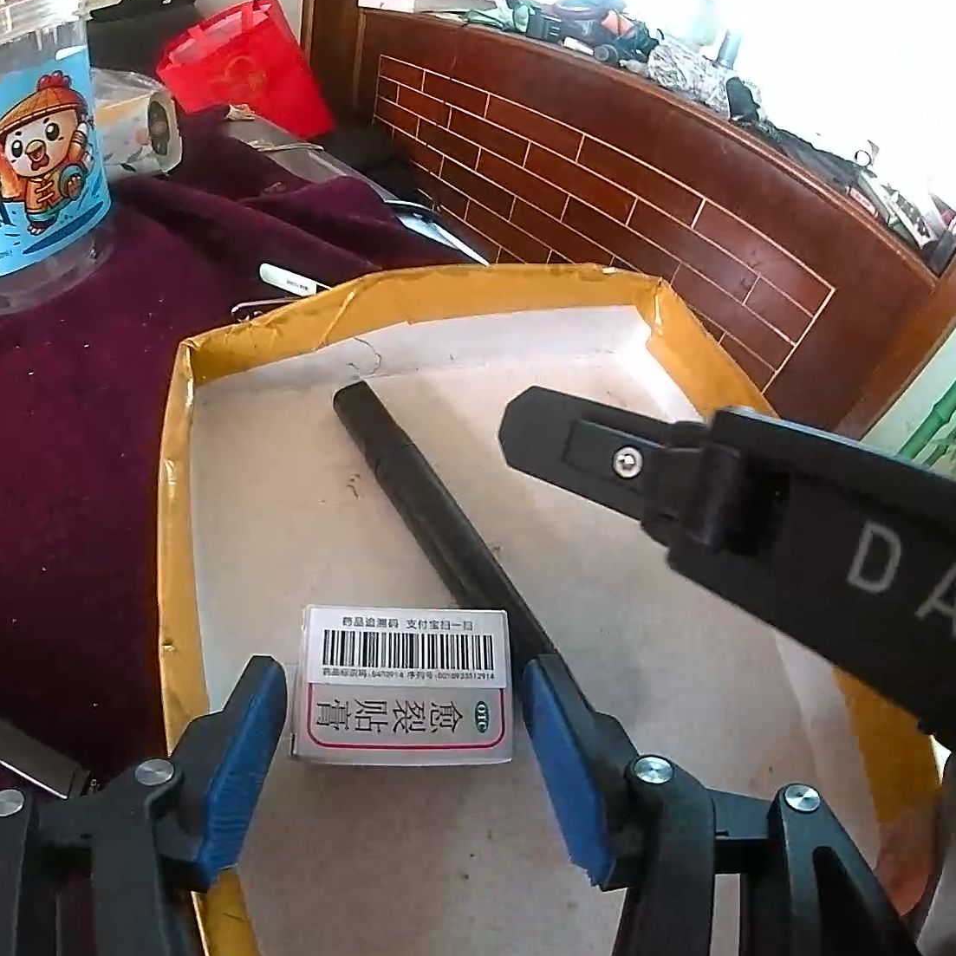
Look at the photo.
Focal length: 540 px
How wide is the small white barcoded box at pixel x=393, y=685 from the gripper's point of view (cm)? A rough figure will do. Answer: That'd be about 5 cm.
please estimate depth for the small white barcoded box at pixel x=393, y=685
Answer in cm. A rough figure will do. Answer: 11 cm or so.
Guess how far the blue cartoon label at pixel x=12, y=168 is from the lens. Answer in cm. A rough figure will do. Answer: That's 15 cm.
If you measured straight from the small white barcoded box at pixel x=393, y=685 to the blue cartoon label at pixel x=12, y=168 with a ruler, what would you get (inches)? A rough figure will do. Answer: My estimate is 10 in.
